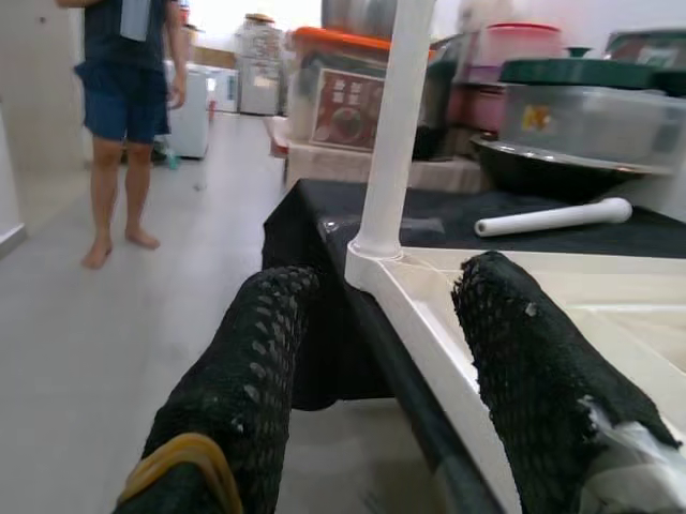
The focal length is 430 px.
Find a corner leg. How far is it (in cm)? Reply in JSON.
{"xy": [393, 118], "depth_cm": 35.3}
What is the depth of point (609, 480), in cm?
6.1
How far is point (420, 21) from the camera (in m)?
0.324
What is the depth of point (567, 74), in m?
0.878
